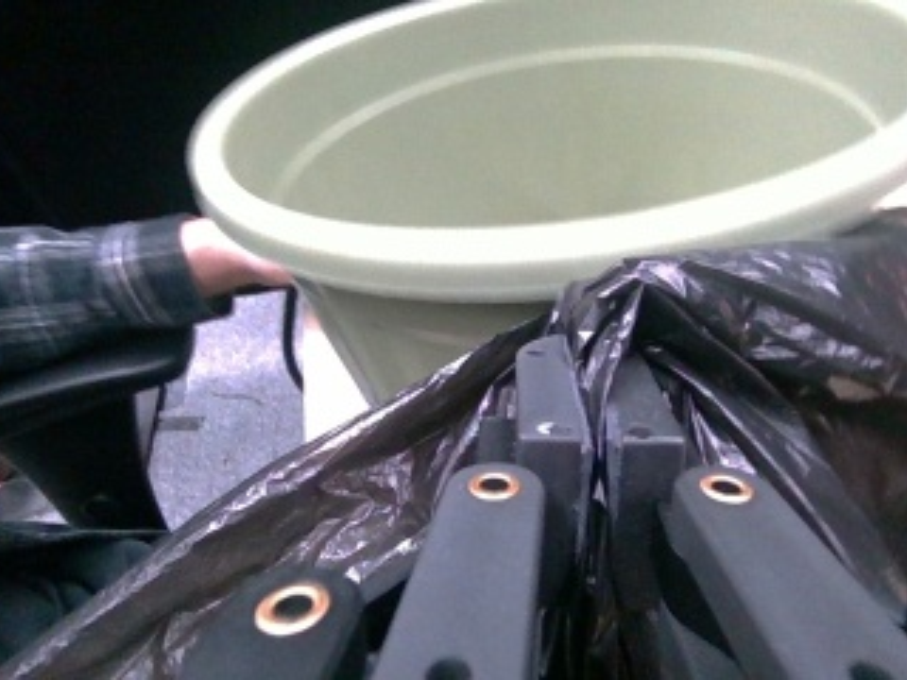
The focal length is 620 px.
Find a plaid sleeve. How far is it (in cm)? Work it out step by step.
Position in the image: (26, 290)
Edge pixels: (38, 228), (70, 348)
Size in the image = √((70 - 38)² + (348 - 228)²) = 124 px
Real size ≈ 8.0 cm
Depth = focal length × real size / size in the image = 620 × 8.0 / 124 = 40.0 cm
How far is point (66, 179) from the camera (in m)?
1.052
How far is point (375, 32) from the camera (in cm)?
25.3
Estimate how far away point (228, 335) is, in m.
1.557
